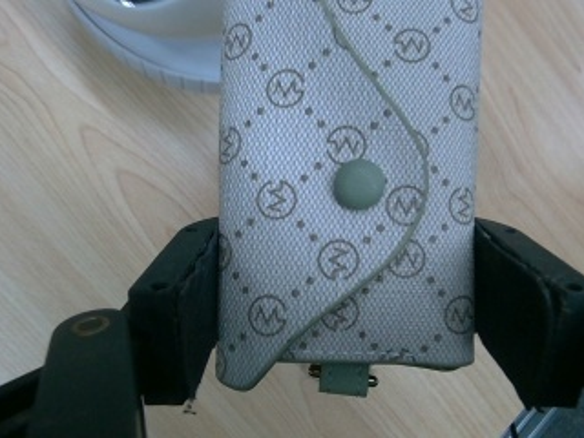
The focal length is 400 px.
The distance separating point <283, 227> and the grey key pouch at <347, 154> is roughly 2 cm.
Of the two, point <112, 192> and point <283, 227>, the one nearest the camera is point <283, 227>.
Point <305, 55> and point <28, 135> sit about 18 cm from each other.
